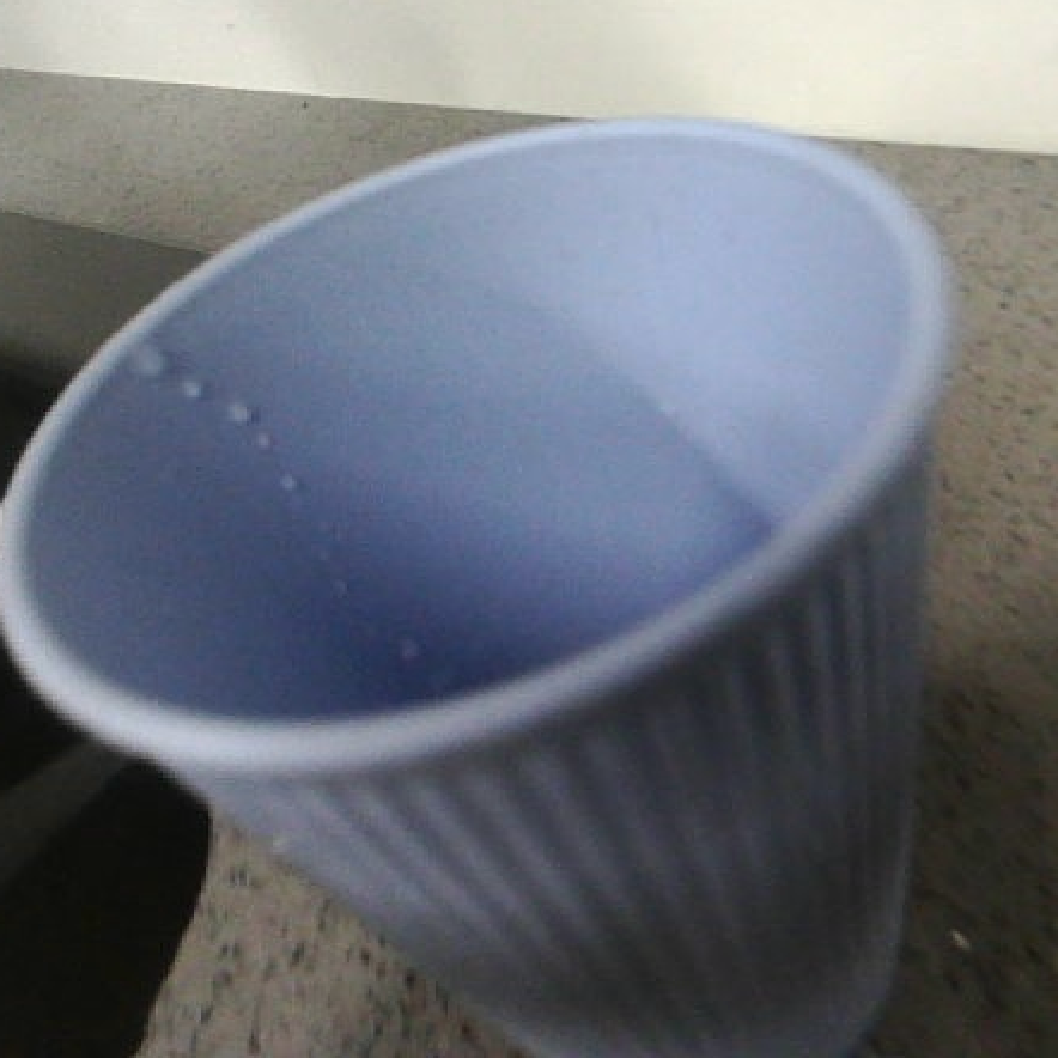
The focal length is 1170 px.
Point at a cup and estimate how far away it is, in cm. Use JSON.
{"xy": [491, 630], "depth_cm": 14.6}
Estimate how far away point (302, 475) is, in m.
0.130
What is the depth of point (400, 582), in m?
0.139
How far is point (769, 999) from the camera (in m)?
0.117
